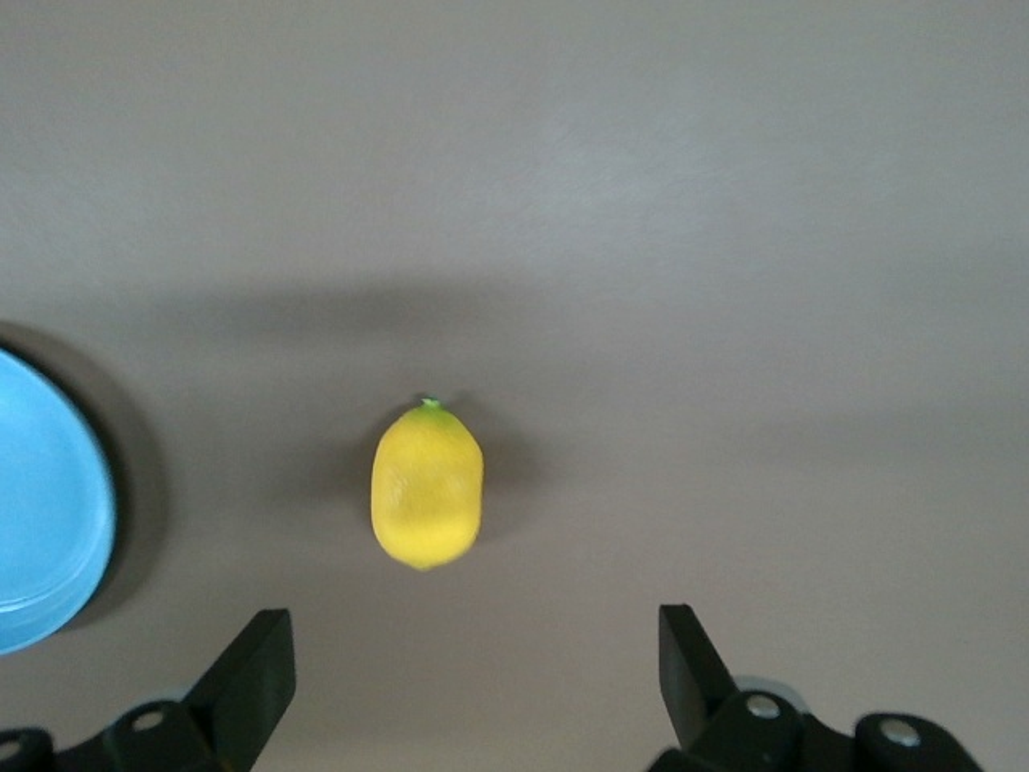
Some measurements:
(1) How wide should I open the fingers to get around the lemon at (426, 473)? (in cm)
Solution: 5.8cm
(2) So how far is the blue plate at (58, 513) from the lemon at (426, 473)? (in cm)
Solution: 23.7cm
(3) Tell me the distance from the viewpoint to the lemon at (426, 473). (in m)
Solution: 0.322m
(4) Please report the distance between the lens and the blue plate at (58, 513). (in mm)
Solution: 371mm
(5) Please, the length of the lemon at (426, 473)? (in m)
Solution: 0.093m
